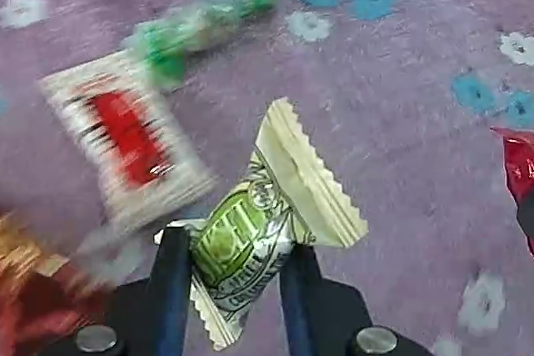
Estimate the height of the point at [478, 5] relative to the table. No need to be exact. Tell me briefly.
It's 0 millimetres up.
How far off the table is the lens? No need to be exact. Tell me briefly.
It's 181 millimetres up.
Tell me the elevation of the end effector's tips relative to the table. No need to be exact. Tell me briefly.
I'd estimate 50 millimetres.
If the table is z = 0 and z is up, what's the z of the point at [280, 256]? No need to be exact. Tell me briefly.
It's 77 millimetres up.
